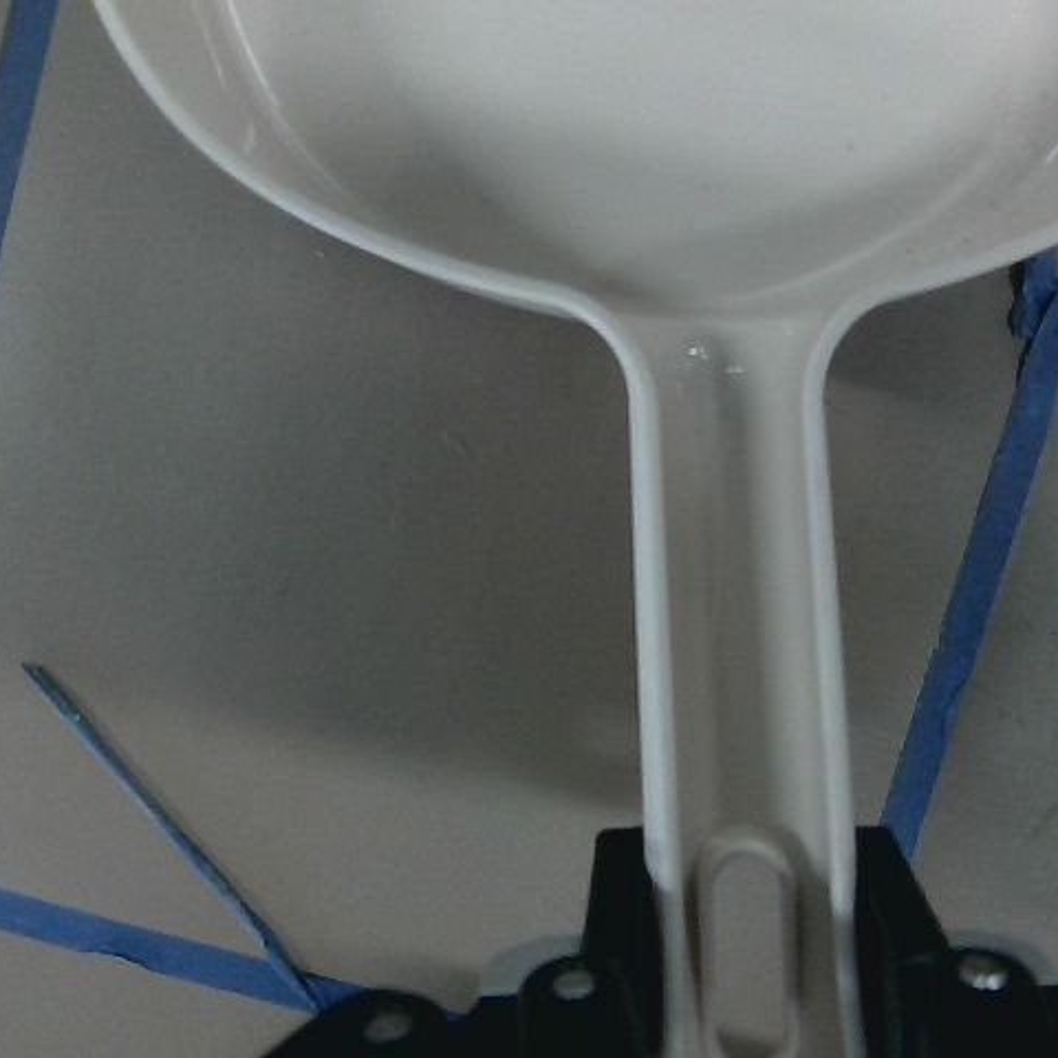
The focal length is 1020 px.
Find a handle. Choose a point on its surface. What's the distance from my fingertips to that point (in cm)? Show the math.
Where the fingertips would meet: at (744, 899), depth ~ 16.0 cm
Handle: at (750, 825), depth ~ 14.7 cm
Forward = object depth - fingertip depth = 14.7 - 16.0 = -1.3 cm
Right of the fingertips ~ 0.0 cm
Down from the fingertips ~ -1.5 cm
Distance = sqrt(forward**2 + right**2 + down**2) = sqrt((-1.3)**2 + 0.0**2 + (-1.5)**2) = 2.0 cm
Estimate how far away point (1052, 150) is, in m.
0.21
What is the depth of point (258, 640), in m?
0.24
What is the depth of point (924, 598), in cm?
23.7
